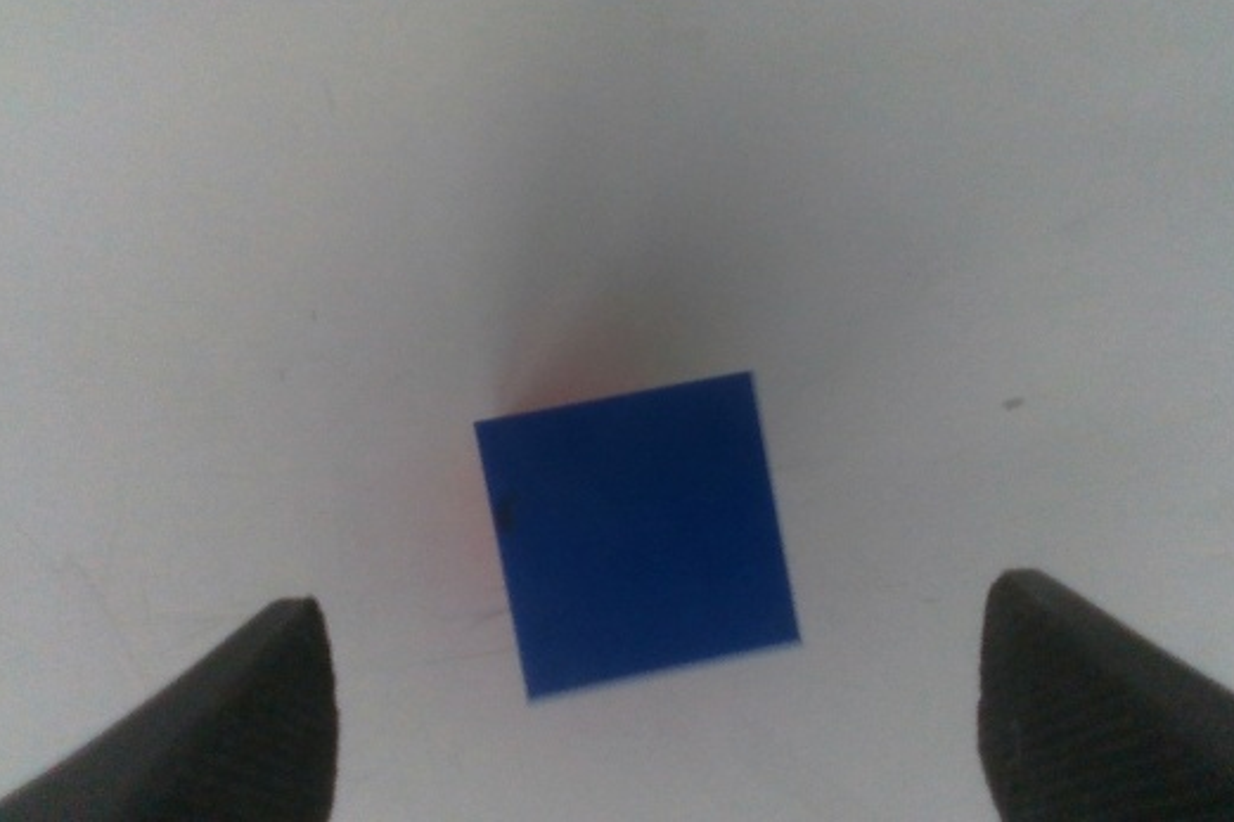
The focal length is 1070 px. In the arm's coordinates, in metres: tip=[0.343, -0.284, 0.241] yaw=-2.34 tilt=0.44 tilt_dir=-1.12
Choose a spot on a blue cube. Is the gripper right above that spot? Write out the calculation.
Blue cube: at (626, 474)
Going straight down, the gripper lands at: (588, 580)
Error right in the image: about 0.009 m
Error up in the image: about 0.020 m
Image right, in the arm's axes = (cos(yaw), sin(yaw)) = (cos(-2.34), sin(-2.34)) = (-0.696, -0.718)
Image up, in the arm's axes = (-sin(yaw), cos(yaw)) = (0.718, -0.696)
Move = error right * image right + error up * image up = 0.009 * (-0.696, -0.718) + 0.020 * (0.718, -0.696) = (0.008, -0.020) m
Goal = tip + move = (0.343, -0.284) + (0.008, -0.020) = (0.351, -0.304) m
Length of the move = sqrt(0.008^2 + (-0.020)^2) = 0.022 m
Lined up (within 0.02 m)? 0.022 >= 0.02, so no
